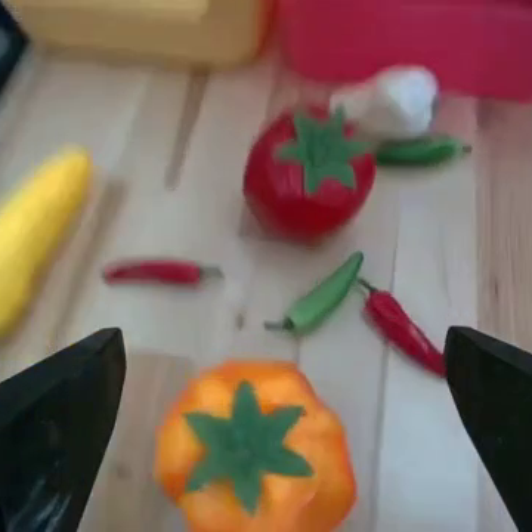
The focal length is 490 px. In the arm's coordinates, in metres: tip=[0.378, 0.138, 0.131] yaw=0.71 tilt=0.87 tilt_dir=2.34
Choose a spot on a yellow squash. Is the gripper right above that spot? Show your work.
Yellow squash: pixel (15, 240)
Where the gripper would land: (283, 423)
Error right in the image ≈ -0.134 m
Error up in the image ≈ 0.097 m
Image right, in the arm's axes = (cos(yaw), sin(yaw)) = (cos(0.71), sin(0.71)) = (0.758, 0.652)
Image up, in the arm's axes = (-sin(yaw), cos(yaw)) = (-0.652, 0.758)
Move = error right · image right + error up · image up = -0.134 · (0.758, 0.652) + 0.097 · (-0.652, 0.758) = (-0.165, -0.014) m
Target = tip + move = (0.378, 0.138) + (-0.165, -0.014) = (0.213, 0.124) m
Distance to move = √((-0.165)² + (-0.014)²) = 0.166 m
Lined up (within 0.02 m)? 0.166 ≥ 0.02, so no
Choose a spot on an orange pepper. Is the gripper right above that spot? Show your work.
Orange pepper: pixel (253, 447)
Where the gripper would land: (283, 423)
Error right in the image ≈ -0.011 m
Error up in the image ≈ -0.009 m
Image right, in the arm's axes = (cos(yaw), sin(yaw)) = (cos(0.71), sin(0.71)) = (0.758, 0.652)
Image up, in the arm's axes = (-sin(yaw), cos(yaw)) = (-0.652, 0.758)
Move = error right · image right + error up · image up = -0.011 · (0.758, 0.652) + (-0.009) · (-0.652, 0.758) = (-0.002, -0.014) m
Target = tip + move = (0.378, 0.138) + (-0.002, -0.014) = (0.376, 0.124) m
Distance to move = √((-0.002)² + (-0.014)²) = 0.014 m
Lined up (within 0.02 m)? 0.014 < 0.02, so yes
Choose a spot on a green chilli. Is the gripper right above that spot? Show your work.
Green chilli: pixel (324, 293)
Where the gripper would land: (283, 423)
Error right in the image ≈ 0.024 m
Error up in the image ≈ 0.073 m
Image right, in the arm's axes = (cos(yaw), sin(yaw)) = (cos(0.71), sin(0.71)) = (0.758, 0.652)
Image up, in the arm's axes = (-sin(yaw), cos(yaw)) = (-0.652, 0.758)
Move = error right · image right + error up · image up = 0.024 · (0.758, 0.652) + 0.073 · (-0.652, 0.758) = (-0.029, 0.071) m
Target = tip + move = (0.378, 0.138) + (-0.029, 0.071) = (0.349, 0.209) m
Distance to move = √((-0.029)² + 0.071²) = 0.077 m
Lined up (within 0.02 m)? 0.077 ≥ 0.02, so no
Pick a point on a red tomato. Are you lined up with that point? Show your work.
Red tomato: pixel (312, 176)
Where the gripper would land: (283, 423)
Error right in the image ≈ 0.018 m
Error up in the image ≈ 0.110 m
Image right, in the arm's axes = (cos(yaw), sin(yaw)) = (cos(0.71), sin(0.71)) = (0.758, 0.652)
Image up, in the arm's axes = (-sin(yaw), cos(yaw)) = (-0.652, 0.758)
Move = error right · image right + error up · image up = 0.018 · (0.758, 0.652) + 0.110 · (-0.652, 0.758) = (-0.058, 0.095) m
Target = tip + move = (0.378, 0.138) + (-0.058, 0.095) = (0.320, 0.233) m
Distance to move = √((-0.058)² + 0.095²) = 0.111 m
Lined up (within 0.02 m)? 0.111 ≥ 0.02, so no
